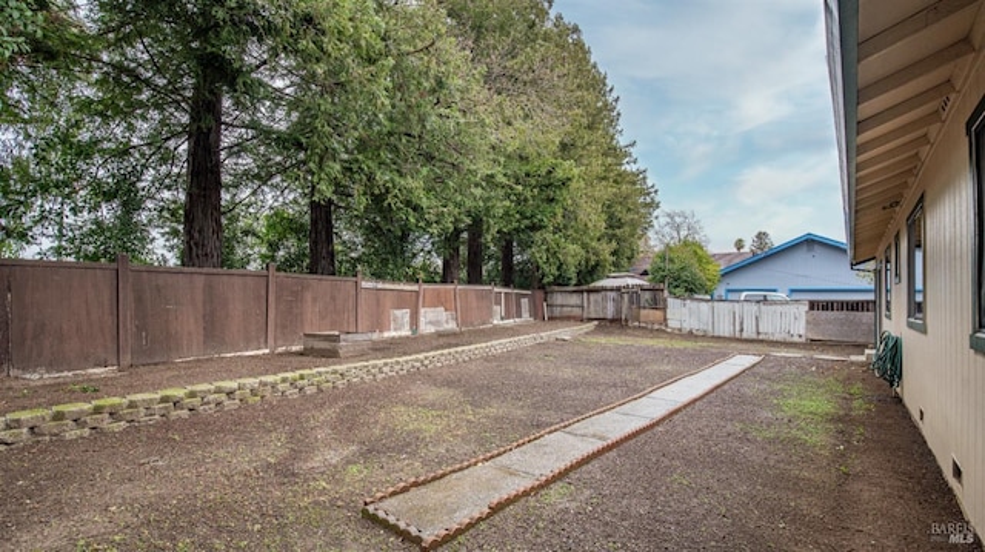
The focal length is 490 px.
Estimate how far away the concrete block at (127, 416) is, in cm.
443.4
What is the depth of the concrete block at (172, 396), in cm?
480.5
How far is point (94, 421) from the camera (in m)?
4.201
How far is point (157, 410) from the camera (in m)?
4.664
